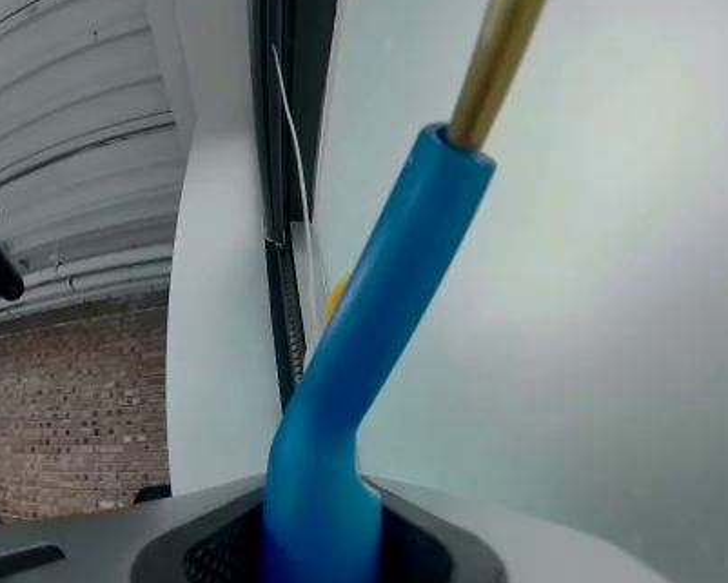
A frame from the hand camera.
Query: Camera-to-spot at (122, 391) range?
Result: ~1.247 meters.
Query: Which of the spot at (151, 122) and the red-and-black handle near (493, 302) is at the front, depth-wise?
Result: I can't spot any red-and-black handle.
Query: I want to know how far the spot at (88, 349) is from the blue handle near (329, 491).
Result: ~2.223 meters.
